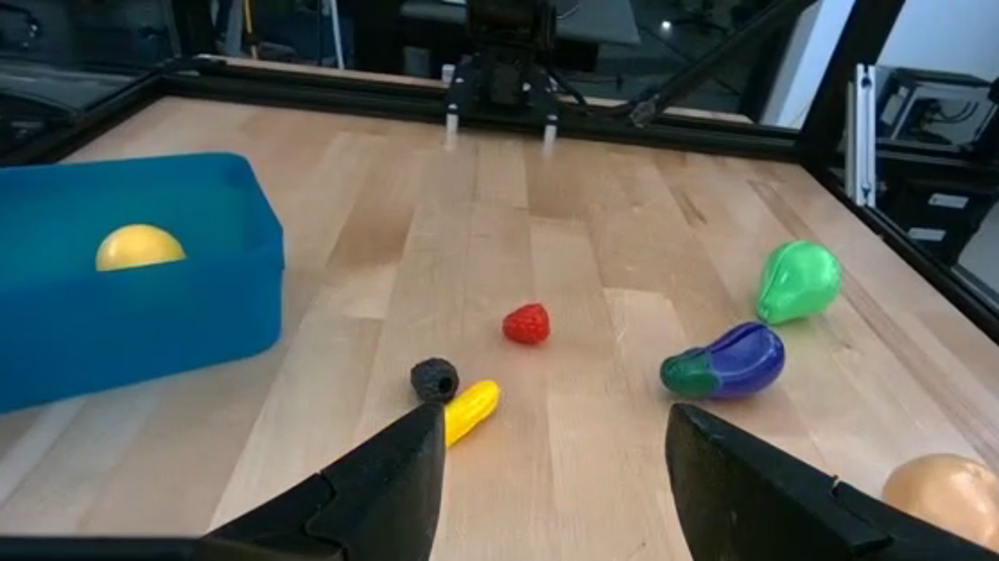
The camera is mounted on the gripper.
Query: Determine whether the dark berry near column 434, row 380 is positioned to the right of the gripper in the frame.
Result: nope
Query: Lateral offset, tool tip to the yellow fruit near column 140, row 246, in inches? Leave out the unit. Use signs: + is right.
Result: -8.0
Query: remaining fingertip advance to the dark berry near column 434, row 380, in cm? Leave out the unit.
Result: 16.0
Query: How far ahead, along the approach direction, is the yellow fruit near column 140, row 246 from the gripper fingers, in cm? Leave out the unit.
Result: 20.5
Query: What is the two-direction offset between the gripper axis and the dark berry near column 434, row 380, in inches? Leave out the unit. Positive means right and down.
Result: (-1.7, 2.6)
